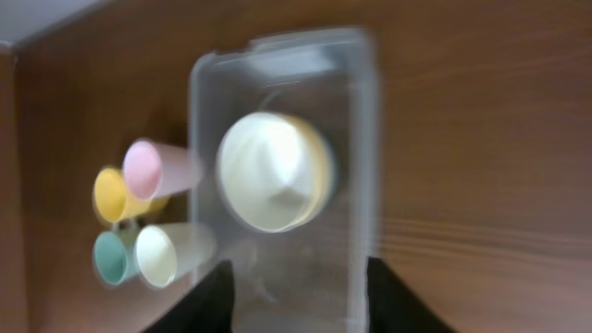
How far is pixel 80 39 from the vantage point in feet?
2.012

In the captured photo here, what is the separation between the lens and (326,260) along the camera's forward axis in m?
0.358

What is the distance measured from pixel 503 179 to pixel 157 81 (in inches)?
19.65

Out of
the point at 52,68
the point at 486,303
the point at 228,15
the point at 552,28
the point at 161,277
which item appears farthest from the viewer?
the point at 52,68

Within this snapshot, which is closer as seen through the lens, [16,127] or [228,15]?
[228,15]

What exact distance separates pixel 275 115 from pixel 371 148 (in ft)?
0.366

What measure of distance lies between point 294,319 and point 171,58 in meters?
0.429

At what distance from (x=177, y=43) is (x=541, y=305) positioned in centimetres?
55.4

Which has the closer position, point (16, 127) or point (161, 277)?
point (161, 277)

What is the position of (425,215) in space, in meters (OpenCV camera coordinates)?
(0.135, 0.051, 0.304)

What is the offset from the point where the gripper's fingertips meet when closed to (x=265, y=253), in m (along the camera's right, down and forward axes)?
(-0.036, 0.083, 0.305)

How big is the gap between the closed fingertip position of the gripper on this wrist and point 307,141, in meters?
0.196

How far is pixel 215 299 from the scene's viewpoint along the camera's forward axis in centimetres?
7.5

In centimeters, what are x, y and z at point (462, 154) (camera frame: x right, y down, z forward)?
(16.2, -1.0, 28.7)

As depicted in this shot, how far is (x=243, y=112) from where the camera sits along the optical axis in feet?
1.265

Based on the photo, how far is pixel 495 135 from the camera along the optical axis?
0.898 ft

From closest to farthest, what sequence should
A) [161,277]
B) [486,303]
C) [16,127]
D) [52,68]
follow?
[486,303] < [161,277] < [52,68] < [16,127]

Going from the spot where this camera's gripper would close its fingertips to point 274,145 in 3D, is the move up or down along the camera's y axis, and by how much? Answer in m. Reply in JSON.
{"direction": "up", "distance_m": 0.057}

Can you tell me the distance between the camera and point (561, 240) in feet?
0.830

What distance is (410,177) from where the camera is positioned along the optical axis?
0.310 metres

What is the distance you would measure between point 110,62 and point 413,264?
2.006ft

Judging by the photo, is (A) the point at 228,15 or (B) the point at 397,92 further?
(A) the point at 228,15

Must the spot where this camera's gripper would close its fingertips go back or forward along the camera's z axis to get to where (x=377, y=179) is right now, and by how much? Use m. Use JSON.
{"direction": "forward", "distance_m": 0.231}

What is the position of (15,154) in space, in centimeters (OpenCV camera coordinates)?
(-69.6, -2.8, 74.5)

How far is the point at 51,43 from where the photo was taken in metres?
0.672

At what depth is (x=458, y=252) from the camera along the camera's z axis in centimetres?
29.0

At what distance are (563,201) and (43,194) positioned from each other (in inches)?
36.82
